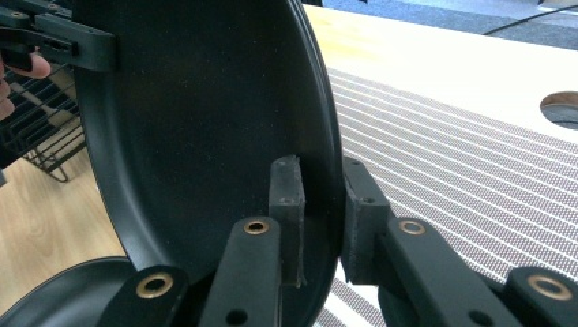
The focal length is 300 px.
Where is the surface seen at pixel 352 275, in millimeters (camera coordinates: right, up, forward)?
(17, -29, 77)

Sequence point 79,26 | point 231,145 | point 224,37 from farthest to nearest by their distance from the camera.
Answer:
point 79,26 → point 231,145 → point 224,37

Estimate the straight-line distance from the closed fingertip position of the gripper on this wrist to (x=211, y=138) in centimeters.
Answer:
7.2

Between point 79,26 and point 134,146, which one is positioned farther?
point 134,146

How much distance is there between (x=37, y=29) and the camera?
0.170 m

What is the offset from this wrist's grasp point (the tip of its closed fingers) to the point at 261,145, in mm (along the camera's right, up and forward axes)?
(-20, 14, 11)

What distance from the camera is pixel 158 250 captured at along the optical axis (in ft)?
0.647

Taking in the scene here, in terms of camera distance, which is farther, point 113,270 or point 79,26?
point 113,270

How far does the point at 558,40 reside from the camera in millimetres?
1132

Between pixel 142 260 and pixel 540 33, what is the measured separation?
1588mm

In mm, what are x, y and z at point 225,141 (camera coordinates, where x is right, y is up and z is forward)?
(-32, 11, 150)

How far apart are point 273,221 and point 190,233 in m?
0.125

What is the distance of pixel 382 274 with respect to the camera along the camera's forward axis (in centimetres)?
7.1

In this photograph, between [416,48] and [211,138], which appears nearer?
[211,138]

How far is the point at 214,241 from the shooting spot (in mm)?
167

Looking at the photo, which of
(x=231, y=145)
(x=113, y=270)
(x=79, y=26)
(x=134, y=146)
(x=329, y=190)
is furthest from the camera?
(x=113, y=270)

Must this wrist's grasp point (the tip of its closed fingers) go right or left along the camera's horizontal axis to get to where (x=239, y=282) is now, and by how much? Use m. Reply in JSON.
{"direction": "left", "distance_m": 0.017}

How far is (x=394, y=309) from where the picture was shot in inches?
2.52

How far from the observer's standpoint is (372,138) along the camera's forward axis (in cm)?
29.7

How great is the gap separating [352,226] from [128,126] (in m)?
0.188

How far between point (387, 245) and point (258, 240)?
0.029 m

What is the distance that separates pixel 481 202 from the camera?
0.765ft

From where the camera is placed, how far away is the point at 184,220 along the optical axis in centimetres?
18.1

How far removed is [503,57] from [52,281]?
0.484 meters

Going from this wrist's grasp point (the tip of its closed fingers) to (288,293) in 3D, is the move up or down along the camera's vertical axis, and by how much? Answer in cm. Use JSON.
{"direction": "down", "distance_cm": 3.9}

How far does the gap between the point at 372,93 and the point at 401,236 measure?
295mm

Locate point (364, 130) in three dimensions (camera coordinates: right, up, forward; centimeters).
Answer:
(7.9, 3.4, 30.6)
